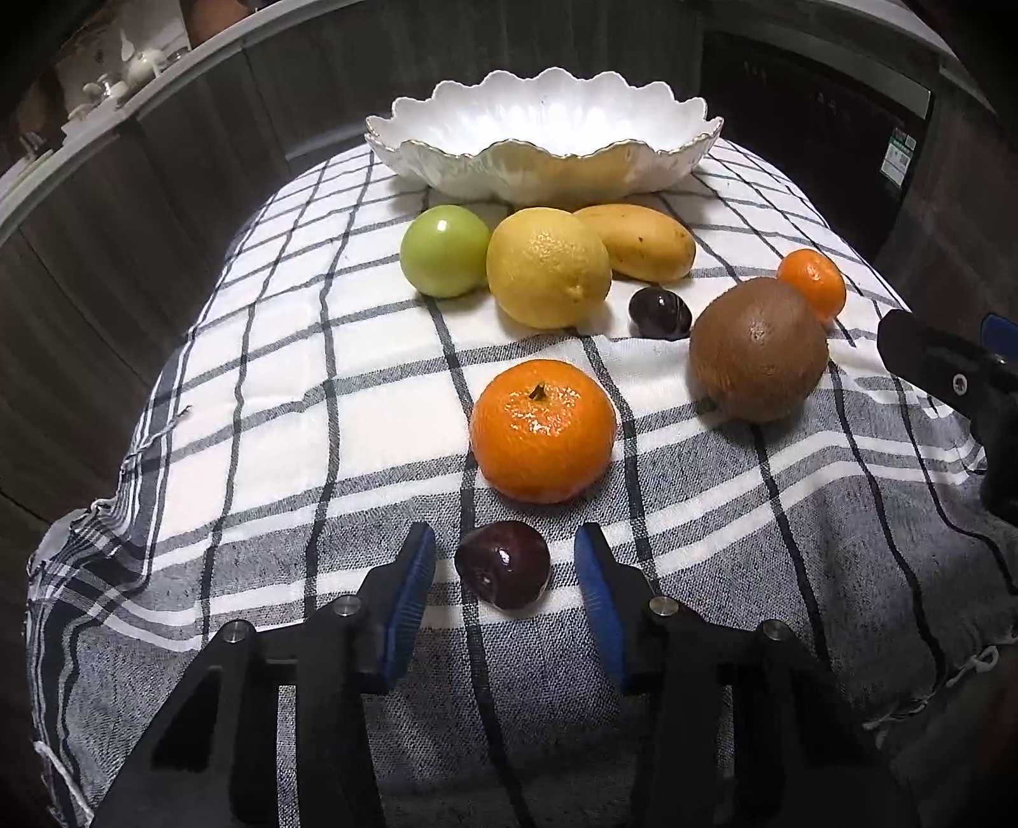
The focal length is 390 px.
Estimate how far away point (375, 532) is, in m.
0.136
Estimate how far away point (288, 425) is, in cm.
16.6
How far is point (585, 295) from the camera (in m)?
0.149
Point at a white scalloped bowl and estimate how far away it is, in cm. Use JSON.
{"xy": [553, 136], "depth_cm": 30.6}
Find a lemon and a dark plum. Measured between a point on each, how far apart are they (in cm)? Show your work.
Lemon: at (549, 271), depth: about 14.1 cm
Dark plum: at (503, 562), depth: about 10.5 cm
Offset in the image plane: about 10.0 cm
Depth offset = 14.1 - 10.5 = 3.6 cm
Straight-line distance = sqrt(offset in the image plane^2 + depth offset^2) = sqrt(10.0^2 + 3.6^2) = 10.6 cm
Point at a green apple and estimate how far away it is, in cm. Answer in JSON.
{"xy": [443, 248], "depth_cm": 16.6}
